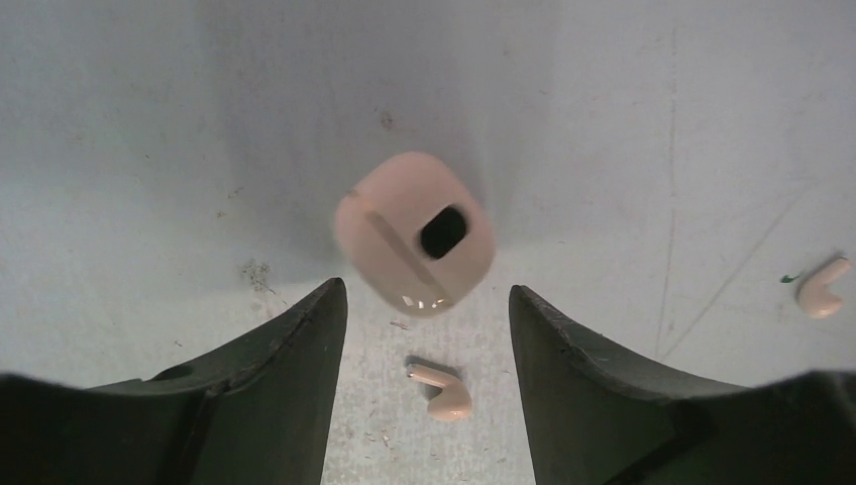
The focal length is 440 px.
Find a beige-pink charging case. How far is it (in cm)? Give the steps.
Location: (414, 232)
Edges: (367, 175), (464, 296)
Size in pixels = √((464 − 367)² + (296 − 175)²) = 155 px
Real size ≈ 5.1 cm
Depth = focal length × real size / size in pixels = 440 × 5.1 / 155 = 14.5 cm
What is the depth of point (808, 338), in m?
0.220
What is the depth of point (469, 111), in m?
0.151
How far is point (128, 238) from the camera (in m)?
0.141
